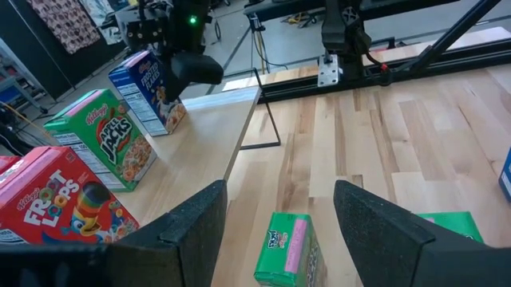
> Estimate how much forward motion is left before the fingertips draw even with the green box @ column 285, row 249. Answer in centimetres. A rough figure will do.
10 centimetres
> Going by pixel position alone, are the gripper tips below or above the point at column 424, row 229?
above
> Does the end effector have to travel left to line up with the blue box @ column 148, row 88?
yep
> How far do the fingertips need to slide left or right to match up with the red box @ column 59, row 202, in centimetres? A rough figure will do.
left 17 centimetres
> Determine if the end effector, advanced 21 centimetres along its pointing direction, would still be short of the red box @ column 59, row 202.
nope
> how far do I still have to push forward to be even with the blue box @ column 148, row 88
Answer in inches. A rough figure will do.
12 inches
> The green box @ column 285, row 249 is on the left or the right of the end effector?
right
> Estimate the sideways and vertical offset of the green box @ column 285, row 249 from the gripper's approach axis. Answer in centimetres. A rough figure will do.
right 2 centimetres; down 12 centimetres
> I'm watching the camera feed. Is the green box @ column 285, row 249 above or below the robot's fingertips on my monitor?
below
